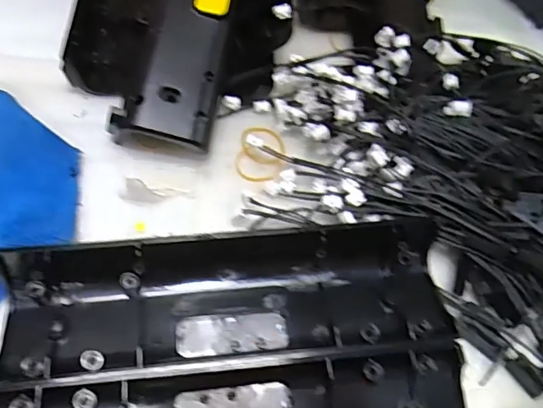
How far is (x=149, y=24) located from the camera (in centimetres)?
33.9

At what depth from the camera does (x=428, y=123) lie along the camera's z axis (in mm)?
340

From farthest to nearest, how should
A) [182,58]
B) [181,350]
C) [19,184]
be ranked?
[182,58]
[19,184]
[181,350]

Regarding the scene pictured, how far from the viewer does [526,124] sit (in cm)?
34.2

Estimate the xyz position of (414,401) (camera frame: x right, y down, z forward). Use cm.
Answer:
(7.6, 10.6, 28.0)

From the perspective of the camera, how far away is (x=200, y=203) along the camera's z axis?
13.11 inches

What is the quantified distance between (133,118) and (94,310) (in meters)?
0.123

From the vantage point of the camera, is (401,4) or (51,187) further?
(401,4)

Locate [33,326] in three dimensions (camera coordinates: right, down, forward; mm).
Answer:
(-131, 67, 274)

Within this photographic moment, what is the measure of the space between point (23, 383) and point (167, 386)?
7.1cm

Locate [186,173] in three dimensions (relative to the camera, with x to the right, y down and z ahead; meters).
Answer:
(-0.058, -0.020, 0.344)

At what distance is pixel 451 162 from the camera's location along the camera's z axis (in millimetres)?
338

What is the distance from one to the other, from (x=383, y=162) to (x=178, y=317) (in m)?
0.158

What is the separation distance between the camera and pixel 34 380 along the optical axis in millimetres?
249

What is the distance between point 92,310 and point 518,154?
0.281 m

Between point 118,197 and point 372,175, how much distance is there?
0.546ft

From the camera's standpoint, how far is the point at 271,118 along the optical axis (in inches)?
14.63

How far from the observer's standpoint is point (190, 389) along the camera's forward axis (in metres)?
0.270

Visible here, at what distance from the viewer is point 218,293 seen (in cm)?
30.1

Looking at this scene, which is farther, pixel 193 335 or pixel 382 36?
pixel 382 36

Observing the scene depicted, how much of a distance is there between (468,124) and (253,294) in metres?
0.181

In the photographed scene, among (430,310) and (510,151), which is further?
(510,151)

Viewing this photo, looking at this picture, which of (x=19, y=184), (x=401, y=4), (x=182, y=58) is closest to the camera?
(x=19, y=184)
